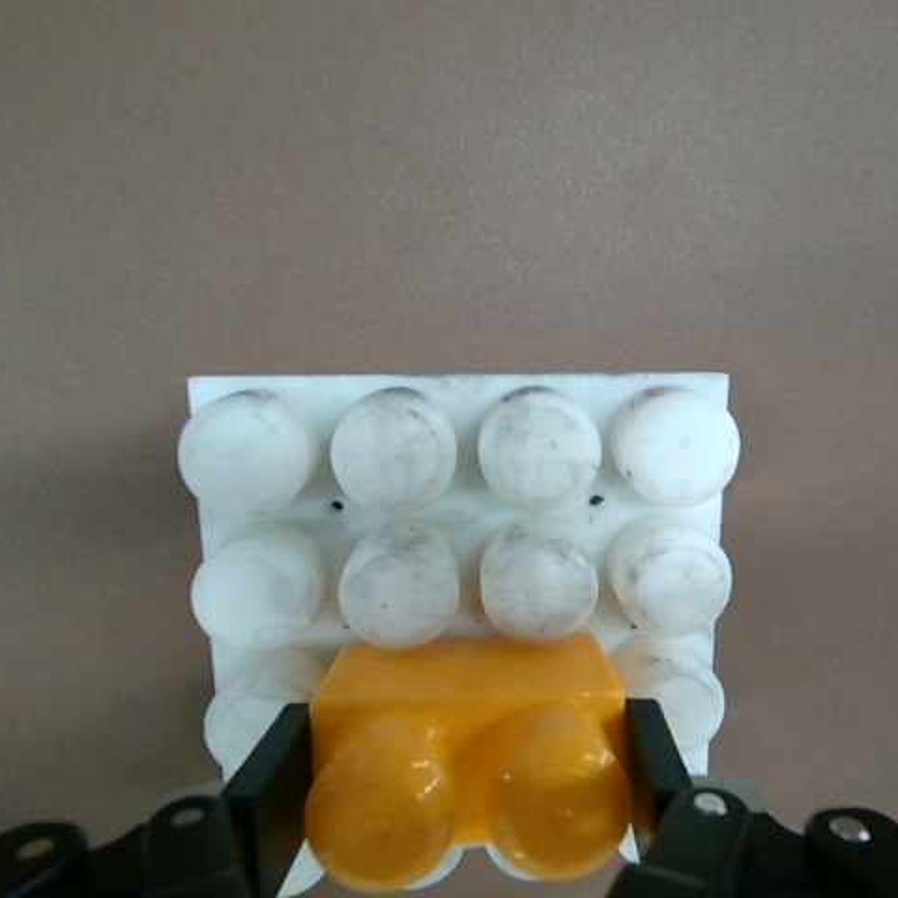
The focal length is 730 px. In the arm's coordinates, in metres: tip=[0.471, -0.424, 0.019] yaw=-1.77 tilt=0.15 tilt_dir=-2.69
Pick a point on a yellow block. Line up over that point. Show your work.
Yellow block: pixel (487, 739)
Where the gripper would land: (474, 731)
Gap right in the picture ≈ 0.002 m
Gap up in the picture ≈ 0.013 m
Picture right, in the arm's axes = (cos(yaw), sin(yaw)) = (cos(-1.77), sin(-1.77)) = (-0.198, -0.980)
Picture up, in the arm's axes = (-sin(yaw), cos(yaw)) = (0.980, -0.198)
Move = gap right · picture right + gap up · picture up = 0.002 · (-0.198, -0.980) + 0.013 · (0.980, -0.198) = (0.012, -0.005) m
New position = tip + move = (0.471, -0.424) + (0.012, -0.005) = (0.483, -0.429) m
Distance to move = √(0.012² + (-0.005)²) = 0.013 m
Lined up already (within 0.02 m)? 0.013 < 0.02, so yes
